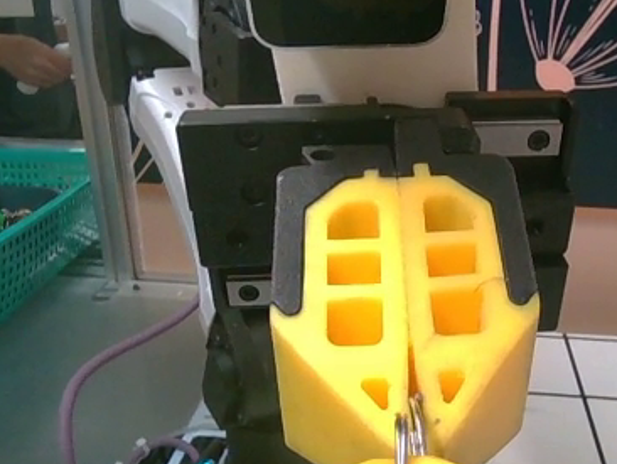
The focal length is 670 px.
How far does the camera sit from the surface at <142, 10> (centimetres)? Just the number.
=> 43
For the surface at <204, 183> and the surface at <48, 194>, which is farther from the camera?
=> surface at <48, 194>
When you look at this photo, can you tell me which of the two, the surface at <381, 12> or the surface at <471, 70>, is positioned farther away from the camera that took it?
=> surface at <471, 70>
